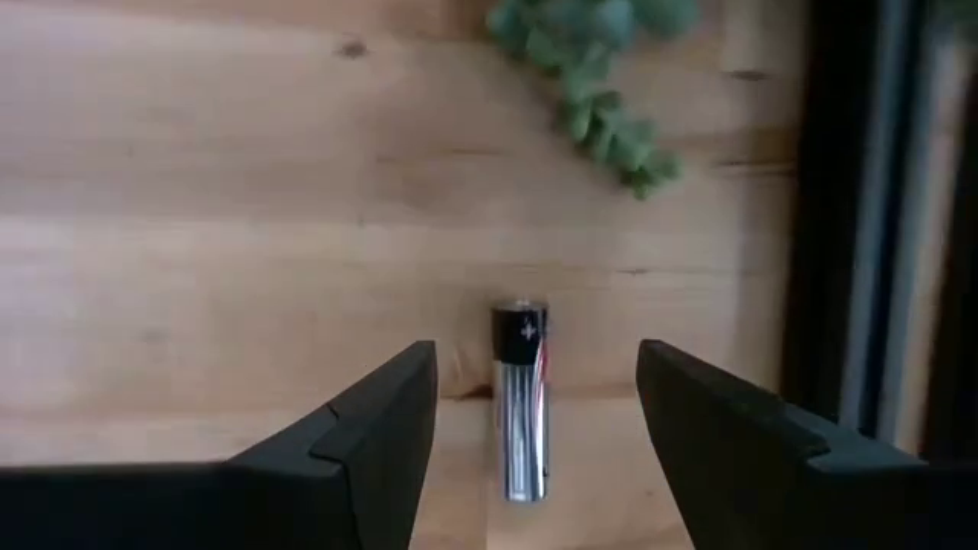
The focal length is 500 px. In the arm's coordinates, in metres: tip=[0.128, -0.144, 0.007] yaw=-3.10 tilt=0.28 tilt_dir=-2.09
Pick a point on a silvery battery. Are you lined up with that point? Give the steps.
Silvery battery: pixel (521, 396)
Going straight down, the gripper lands at: (529, 341)
Offset right in the image ≈ -0.002 m
Offset up in the image ≈ -0.015 m
Image right, in the arm's axes = (cos(yaw), sin(yaw)) = (cos(-3.10), sin(-3.10)) = (-0.999, -0.042)
Image up, in the arm's axes = (-sin(yaw), cos(yaw)) = (0.042, -0.999)
Move = offset right · image right + offset up · image up = -0.002 · (-0.999, -0.042) + (-0.015) · (0.042, -0.999) = (0.001, 0.015) m
New position = tip + move = (0.128, -0.144) + (0.001, 0.015) = (0.129, -0.129) m
Distance to move = √(0.001² + 0.015²) = 0.015 m
Lined up (within 0.02 m)? 0.015 < 0.02, so yes
